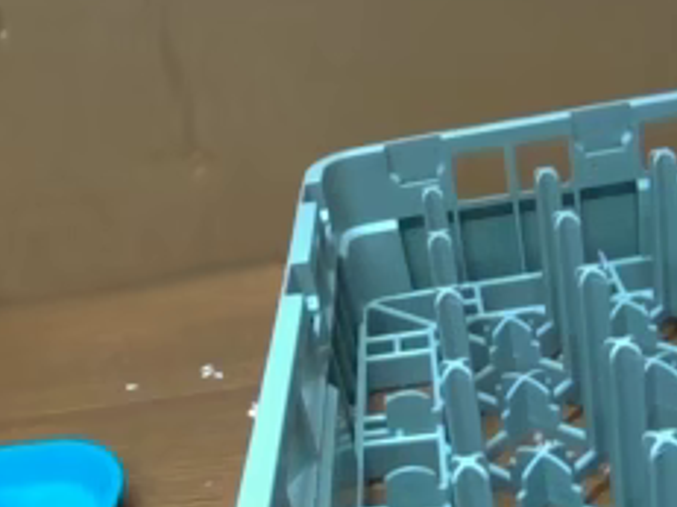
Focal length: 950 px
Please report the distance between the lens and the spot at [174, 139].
0.623 m.
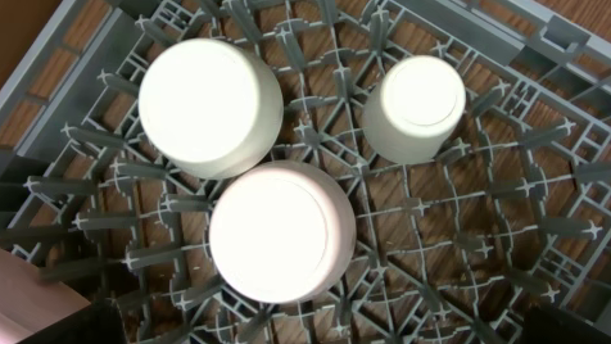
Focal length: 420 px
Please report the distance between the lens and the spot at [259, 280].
0.303 m.
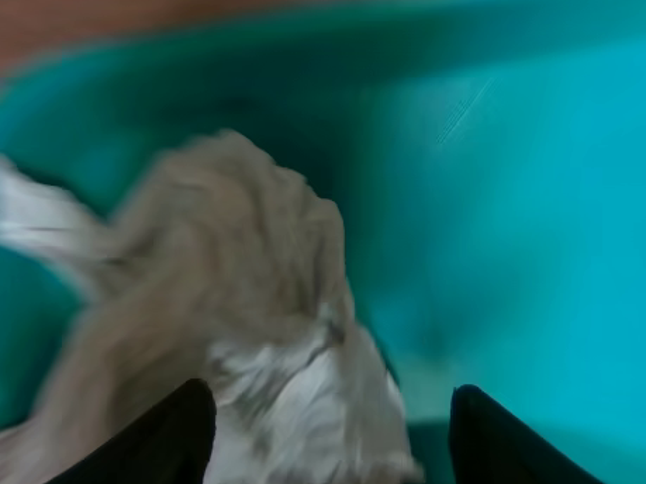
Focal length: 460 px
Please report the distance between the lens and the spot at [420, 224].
0.102 m.
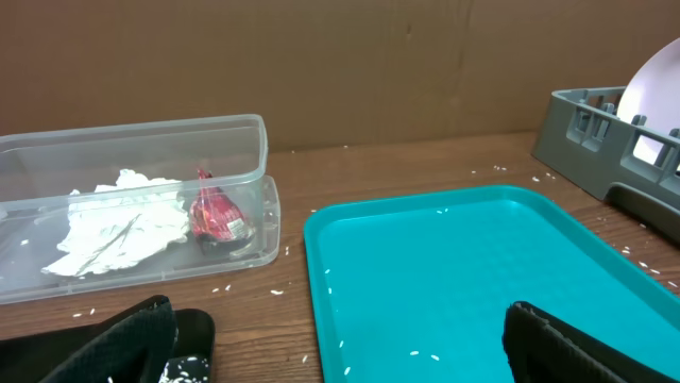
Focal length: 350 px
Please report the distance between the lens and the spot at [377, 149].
0.613 m.
